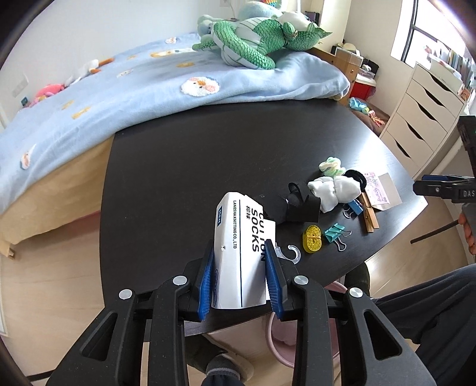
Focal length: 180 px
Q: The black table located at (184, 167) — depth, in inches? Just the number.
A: 10.1
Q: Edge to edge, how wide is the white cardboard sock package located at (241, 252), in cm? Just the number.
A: 3.0
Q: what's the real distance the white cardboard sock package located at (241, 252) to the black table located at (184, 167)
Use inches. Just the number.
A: 7.7
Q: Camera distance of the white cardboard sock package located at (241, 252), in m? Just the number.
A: 0.097
